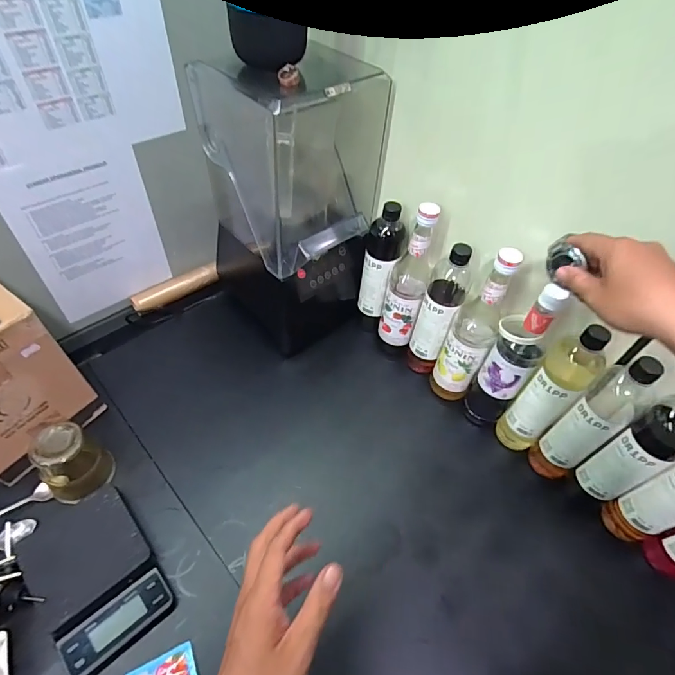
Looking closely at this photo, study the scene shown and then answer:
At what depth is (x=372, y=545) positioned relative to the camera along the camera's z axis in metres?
0.61

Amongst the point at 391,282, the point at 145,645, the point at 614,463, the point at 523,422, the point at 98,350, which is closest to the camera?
the point at 145,645

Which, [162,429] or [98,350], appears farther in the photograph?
[98,350]

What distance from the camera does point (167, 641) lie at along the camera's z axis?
0.52 metres

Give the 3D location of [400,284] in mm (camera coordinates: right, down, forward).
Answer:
(109, -91, 710)

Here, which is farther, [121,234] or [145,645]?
[121,234]

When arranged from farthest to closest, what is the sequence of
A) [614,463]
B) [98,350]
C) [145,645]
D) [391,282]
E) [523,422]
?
[98,350], [391,282], [523,422], [614,463], [145,645]

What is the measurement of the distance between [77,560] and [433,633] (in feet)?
1.56

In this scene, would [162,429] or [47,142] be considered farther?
[162,429]

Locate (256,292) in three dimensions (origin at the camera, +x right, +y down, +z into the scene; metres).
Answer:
(-0.172, -0.095, 0.881)

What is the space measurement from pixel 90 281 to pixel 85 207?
5.73 inches

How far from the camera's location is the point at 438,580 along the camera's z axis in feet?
1.90

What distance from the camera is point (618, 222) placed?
0.48 m

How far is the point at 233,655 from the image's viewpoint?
316 millimetres

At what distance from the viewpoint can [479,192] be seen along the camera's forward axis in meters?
0.60

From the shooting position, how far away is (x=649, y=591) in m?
0.61

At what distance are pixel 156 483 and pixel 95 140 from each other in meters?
0.54

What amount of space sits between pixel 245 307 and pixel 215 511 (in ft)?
1.38

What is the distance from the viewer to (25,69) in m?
0.53

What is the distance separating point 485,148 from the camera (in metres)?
0.56

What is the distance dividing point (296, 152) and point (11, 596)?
2.415ft

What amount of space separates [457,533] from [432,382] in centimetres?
26.5

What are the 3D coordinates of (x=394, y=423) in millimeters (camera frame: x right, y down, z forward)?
(106, 162, 773)
